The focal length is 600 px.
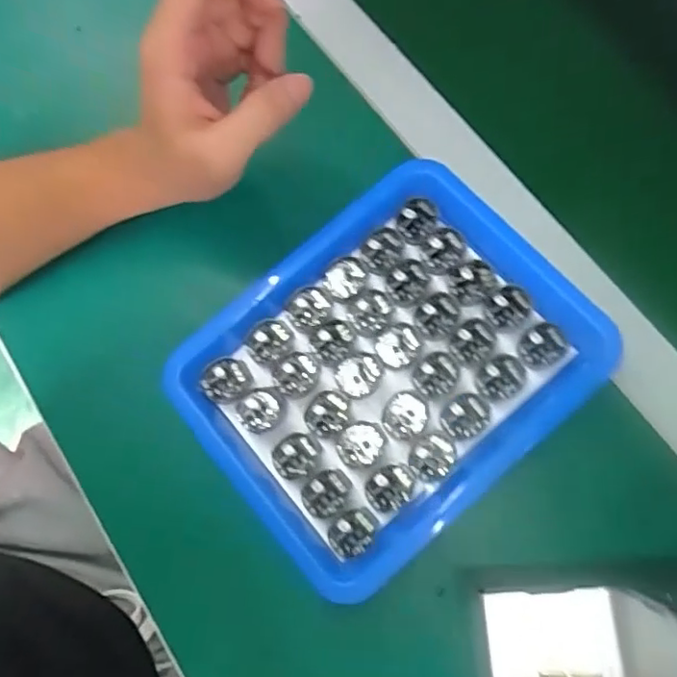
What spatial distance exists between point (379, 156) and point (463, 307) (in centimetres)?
12.7

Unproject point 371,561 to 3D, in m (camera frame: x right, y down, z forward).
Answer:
(0.018, 0.118, 0.319)

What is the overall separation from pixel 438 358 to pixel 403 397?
0.100 feet

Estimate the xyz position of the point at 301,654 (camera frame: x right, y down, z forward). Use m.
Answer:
(-0.021, 0.179, 0.341)

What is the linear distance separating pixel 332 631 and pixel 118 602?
18.7 centimetres

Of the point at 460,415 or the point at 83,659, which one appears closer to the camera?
the point at 460,415

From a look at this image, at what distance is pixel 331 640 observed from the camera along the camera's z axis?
1.127ft

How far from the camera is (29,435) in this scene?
51.9 centimetres

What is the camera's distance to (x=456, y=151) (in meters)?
0.42

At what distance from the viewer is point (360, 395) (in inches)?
13.81

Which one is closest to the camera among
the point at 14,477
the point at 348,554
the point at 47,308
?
the point at 348,554

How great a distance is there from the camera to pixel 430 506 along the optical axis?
326 mm

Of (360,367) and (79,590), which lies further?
(79,590)

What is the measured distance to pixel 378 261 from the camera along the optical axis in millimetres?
369

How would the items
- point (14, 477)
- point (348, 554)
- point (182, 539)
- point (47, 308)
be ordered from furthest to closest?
point (14, 477) → point (47, 308) → point (182, 539) → point (348, 554)

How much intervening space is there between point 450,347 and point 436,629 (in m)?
0.16

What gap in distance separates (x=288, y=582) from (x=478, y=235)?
236 mm

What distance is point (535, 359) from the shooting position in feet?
1.14

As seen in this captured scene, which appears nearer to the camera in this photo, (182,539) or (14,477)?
(182,539)

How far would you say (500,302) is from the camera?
35.5cm

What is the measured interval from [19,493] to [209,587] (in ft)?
0.62

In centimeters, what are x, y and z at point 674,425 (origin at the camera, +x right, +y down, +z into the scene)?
(19.4, 5.0, 34.6)

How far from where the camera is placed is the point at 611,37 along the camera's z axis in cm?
72.6
